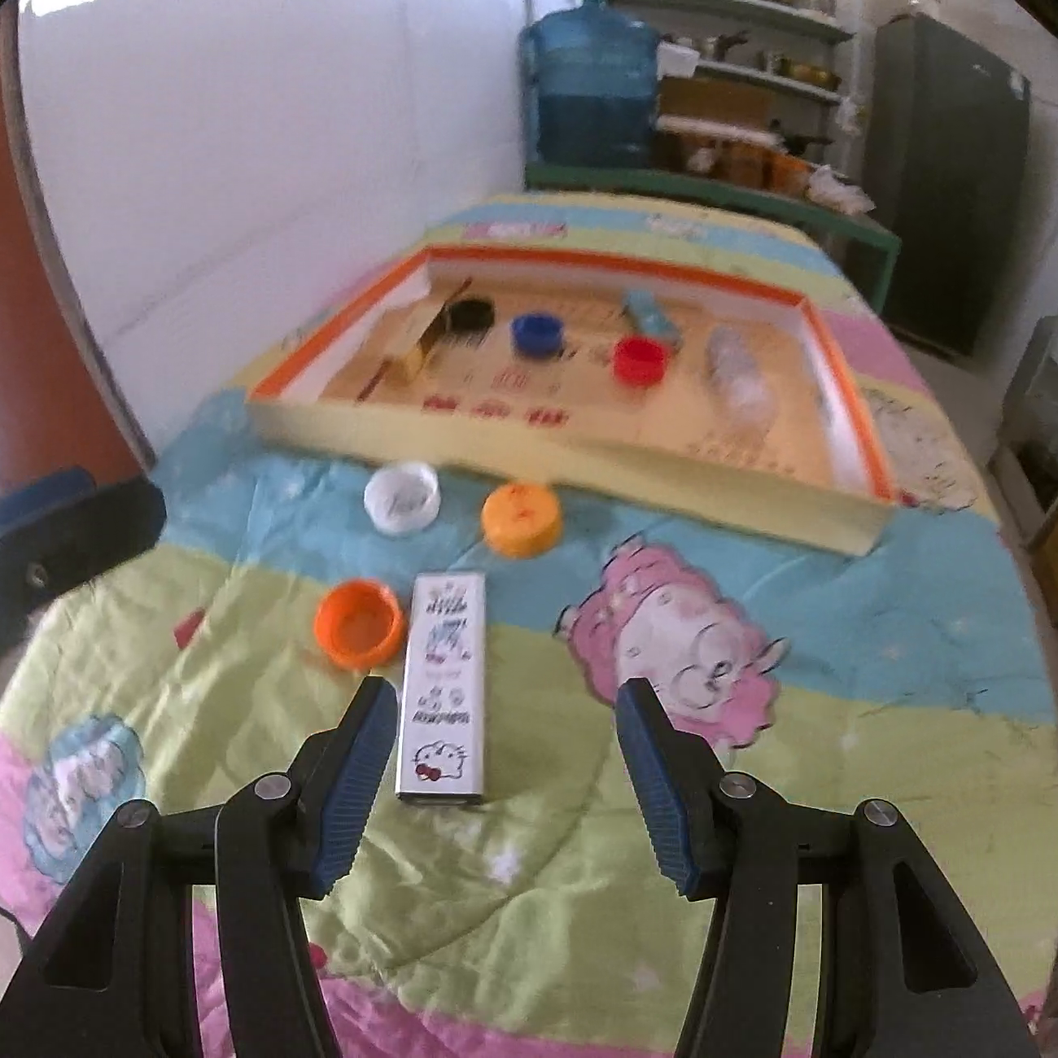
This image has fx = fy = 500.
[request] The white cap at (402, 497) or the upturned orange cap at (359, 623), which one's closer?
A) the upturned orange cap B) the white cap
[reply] A
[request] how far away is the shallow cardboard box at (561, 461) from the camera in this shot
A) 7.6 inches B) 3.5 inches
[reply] A
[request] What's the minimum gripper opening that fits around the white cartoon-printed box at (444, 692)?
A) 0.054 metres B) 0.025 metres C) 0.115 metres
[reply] B
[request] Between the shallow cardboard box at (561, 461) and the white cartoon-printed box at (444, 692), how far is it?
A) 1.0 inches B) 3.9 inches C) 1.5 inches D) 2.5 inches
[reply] B
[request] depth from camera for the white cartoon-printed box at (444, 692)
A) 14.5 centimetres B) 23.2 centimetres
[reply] A
